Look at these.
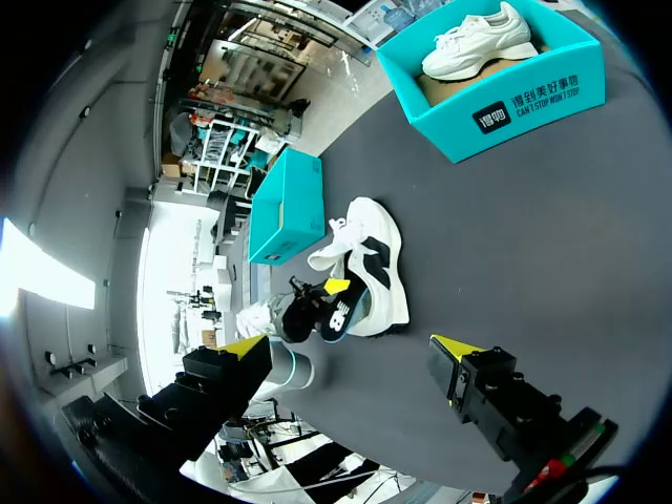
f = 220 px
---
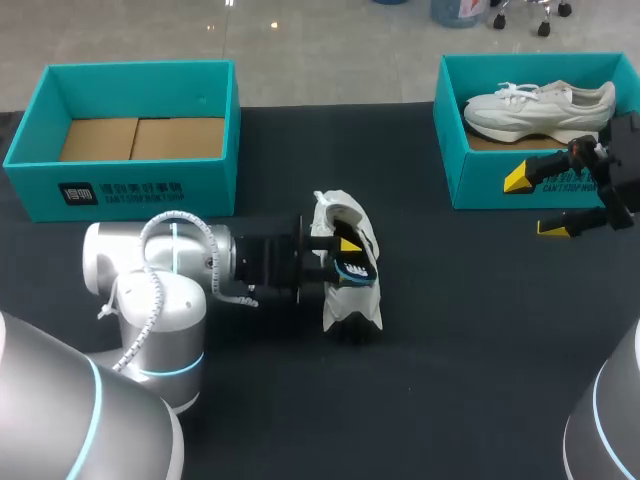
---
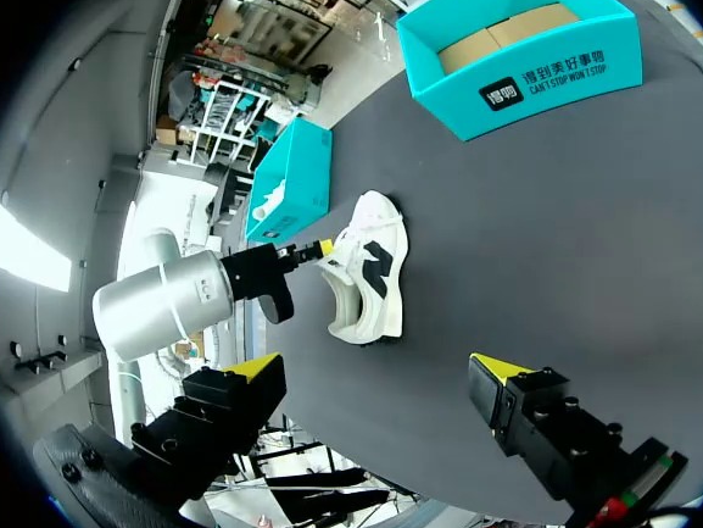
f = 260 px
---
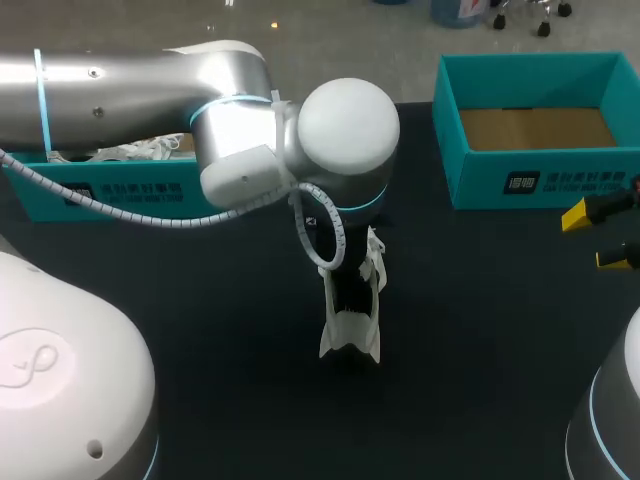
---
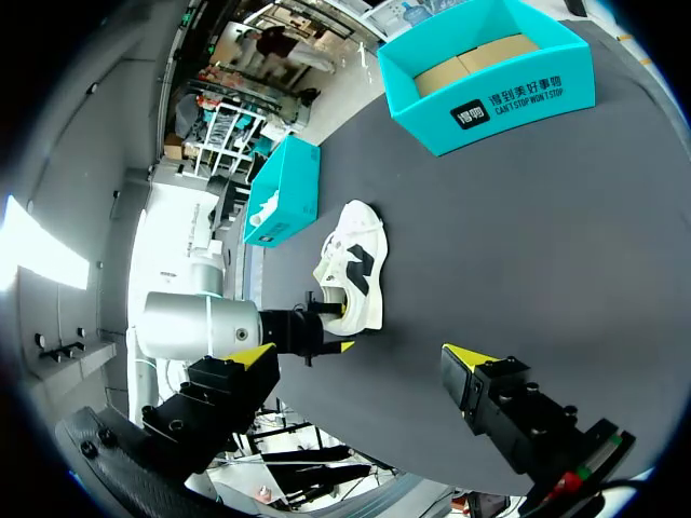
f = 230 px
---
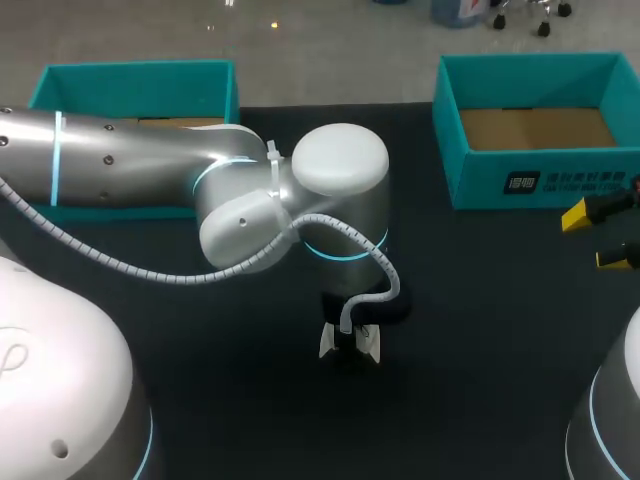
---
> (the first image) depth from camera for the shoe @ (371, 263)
Its depth is about 0.39 metres.
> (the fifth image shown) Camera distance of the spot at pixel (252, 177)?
Looks like 1.53 metres.
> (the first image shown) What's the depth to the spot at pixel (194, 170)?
The depth is 3.56 metres.
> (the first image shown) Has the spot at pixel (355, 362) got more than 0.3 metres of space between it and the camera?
Yes.
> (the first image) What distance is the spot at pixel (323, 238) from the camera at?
It's about 0.65 metres away.
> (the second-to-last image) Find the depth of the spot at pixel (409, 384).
0.38 metres.
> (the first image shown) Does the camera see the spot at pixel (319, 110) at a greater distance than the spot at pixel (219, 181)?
No.
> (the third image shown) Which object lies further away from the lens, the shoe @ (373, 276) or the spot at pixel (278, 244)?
the spot at pixel (278, 244)
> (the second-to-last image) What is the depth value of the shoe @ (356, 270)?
0.43 metres.
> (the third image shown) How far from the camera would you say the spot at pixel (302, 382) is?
Estimated at 0.72 metres.
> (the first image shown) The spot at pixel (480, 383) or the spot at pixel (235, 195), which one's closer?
Should be the spot at pixel (480, 383).
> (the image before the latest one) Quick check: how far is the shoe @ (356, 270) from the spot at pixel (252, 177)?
Approximately 1.55 metres.
